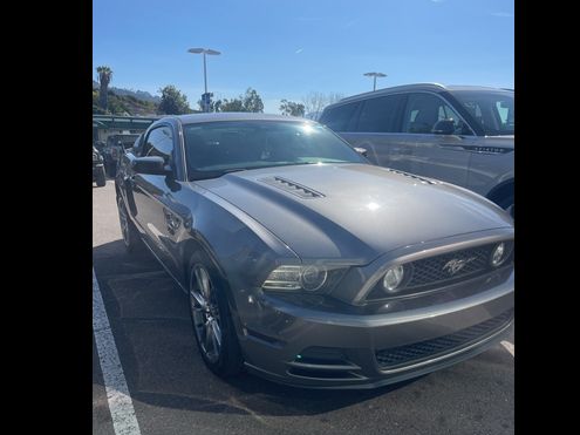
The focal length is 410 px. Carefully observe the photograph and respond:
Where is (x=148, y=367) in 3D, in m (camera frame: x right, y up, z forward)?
(-0.91, -0.96, 2.59)

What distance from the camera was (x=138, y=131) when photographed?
2242 centimetres

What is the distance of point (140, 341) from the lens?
2919 millimetres

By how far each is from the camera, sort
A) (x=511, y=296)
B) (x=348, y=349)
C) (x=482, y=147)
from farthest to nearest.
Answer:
(x=482, y=147) > (x=511, y=296) > (x=348, y=349)

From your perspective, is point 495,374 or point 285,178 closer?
point 495,374

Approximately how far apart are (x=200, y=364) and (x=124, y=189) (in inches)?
124

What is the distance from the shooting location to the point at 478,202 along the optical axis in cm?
265

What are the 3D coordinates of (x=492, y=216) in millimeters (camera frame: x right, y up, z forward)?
(1237, 7, 2449)

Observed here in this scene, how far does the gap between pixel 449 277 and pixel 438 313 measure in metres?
0.25

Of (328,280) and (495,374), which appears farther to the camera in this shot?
(495,374)

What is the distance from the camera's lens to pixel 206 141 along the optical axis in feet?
11.6

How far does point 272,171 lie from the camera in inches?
124

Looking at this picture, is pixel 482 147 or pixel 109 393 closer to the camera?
pixel 109 393

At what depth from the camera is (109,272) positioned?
4.48 m

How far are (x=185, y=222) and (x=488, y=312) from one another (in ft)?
6.27

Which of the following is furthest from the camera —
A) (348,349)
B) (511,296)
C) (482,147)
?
(482,147)

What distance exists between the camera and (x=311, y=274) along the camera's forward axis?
189cm

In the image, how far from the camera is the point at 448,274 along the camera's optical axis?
82.1 inches

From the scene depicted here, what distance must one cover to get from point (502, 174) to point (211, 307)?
329 cm

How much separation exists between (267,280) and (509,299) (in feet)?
4.53

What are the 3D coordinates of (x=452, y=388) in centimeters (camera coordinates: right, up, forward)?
(94, -99, 227)

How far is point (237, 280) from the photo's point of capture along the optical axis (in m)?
2.06

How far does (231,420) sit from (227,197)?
4.22 ft
